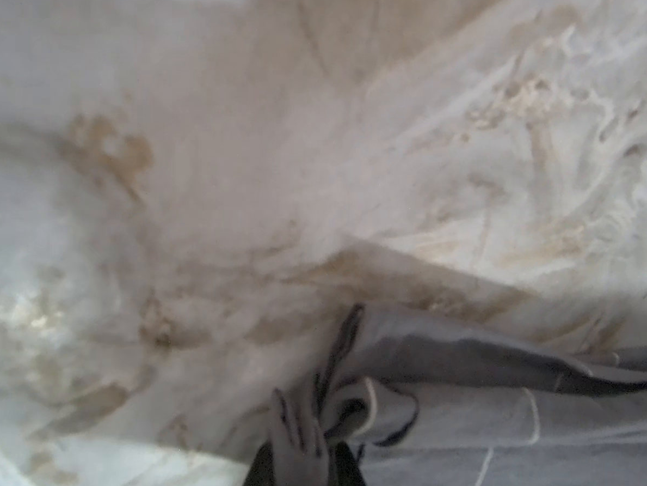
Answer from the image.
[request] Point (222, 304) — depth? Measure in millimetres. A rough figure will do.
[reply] 72 mm
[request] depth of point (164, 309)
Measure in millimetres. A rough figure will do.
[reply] 68 mm
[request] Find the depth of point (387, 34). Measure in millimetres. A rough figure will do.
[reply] 63 mm
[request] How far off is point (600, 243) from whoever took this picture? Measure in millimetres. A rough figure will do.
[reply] 102 mm
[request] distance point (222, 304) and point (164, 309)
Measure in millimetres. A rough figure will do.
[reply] 11 mm
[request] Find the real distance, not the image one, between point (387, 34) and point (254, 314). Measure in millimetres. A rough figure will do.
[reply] 55 mm
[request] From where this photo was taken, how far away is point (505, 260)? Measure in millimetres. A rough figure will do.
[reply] 93 mm
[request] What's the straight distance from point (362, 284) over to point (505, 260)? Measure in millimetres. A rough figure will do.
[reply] 39 mm
